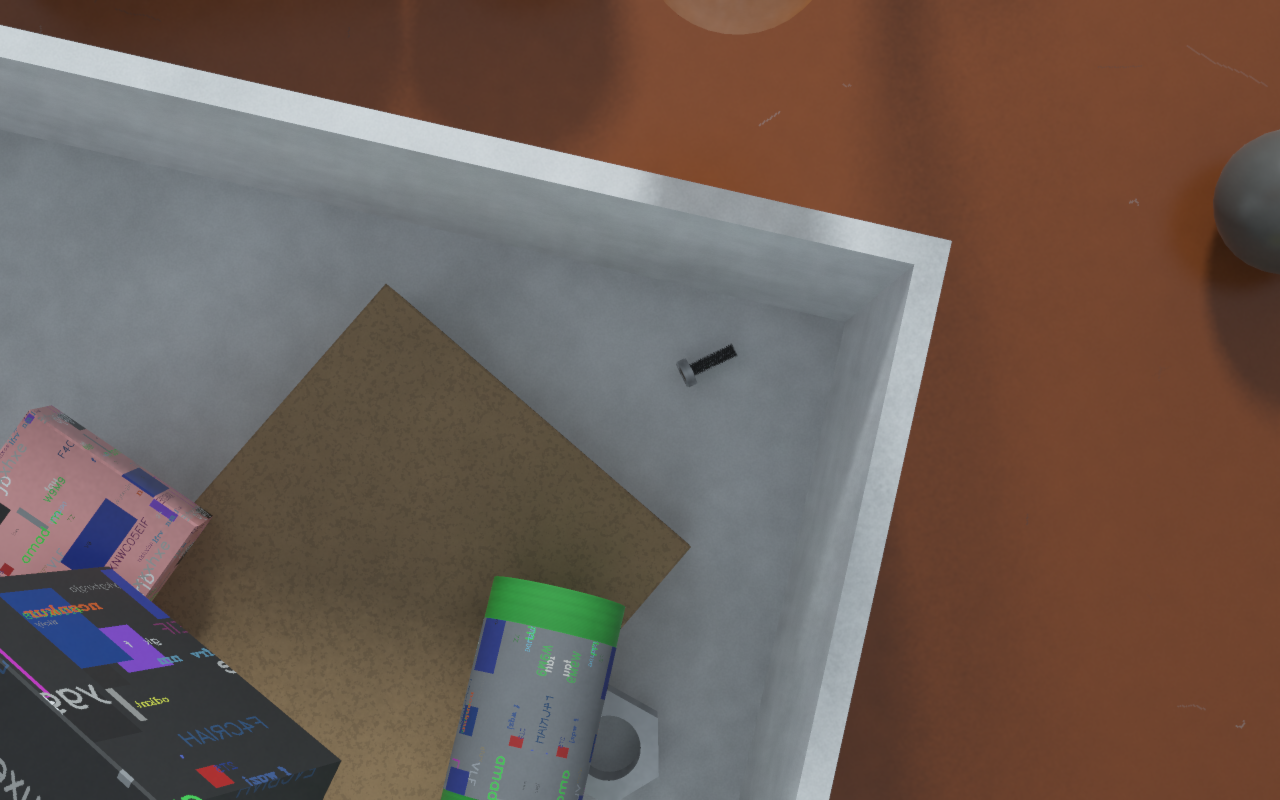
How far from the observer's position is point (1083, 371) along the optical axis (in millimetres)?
661

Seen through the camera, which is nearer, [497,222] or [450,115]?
[497,222]

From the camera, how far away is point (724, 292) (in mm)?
654

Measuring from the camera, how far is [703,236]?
530 millimetres

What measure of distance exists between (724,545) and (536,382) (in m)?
0.100

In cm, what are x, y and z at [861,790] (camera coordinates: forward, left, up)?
(65.2, -8.9, -15.6)

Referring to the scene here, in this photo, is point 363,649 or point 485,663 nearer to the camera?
point 485,663

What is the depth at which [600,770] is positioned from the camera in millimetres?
649

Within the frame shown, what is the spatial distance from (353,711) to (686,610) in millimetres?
137

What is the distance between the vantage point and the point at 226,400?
658 mm

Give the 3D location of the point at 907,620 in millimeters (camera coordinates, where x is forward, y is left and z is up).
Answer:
(656, -108, -89)

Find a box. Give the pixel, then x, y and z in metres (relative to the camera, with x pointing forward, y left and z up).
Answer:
(397, 545), at (0.611, 0.091, -0.054)

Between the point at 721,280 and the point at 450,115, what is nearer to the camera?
the point at 721,280

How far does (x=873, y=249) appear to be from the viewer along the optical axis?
1.618 ft

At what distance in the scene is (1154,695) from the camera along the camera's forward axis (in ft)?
2.146

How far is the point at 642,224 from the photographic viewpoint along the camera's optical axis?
1.753 ft

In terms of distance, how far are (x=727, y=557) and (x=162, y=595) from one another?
218 millimetres

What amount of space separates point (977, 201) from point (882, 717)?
21.2 centimetres
